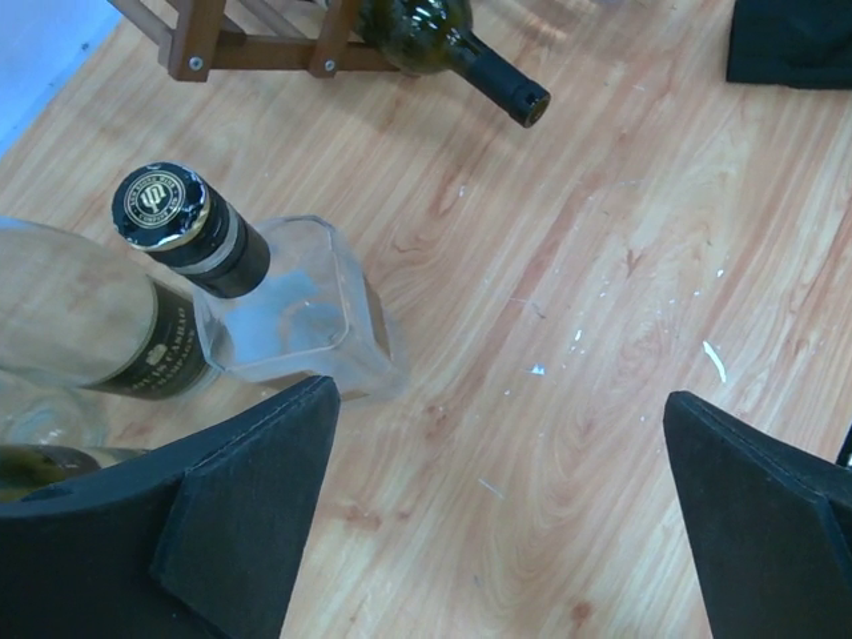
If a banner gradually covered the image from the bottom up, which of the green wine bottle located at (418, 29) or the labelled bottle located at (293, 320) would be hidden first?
the labelled bottle
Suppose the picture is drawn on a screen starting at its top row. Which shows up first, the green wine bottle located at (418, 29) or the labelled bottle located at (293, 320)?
the green wine bottle
